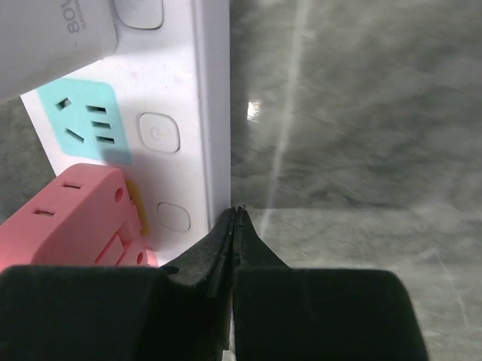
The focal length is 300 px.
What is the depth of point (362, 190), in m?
0.133
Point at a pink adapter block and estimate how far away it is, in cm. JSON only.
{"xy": [80, 221], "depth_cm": 9.9}
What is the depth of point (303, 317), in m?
0.031
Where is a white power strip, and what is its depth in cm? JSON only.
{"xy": [164, 78], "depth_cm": 9.3}
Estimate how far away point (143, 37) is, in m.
0.087
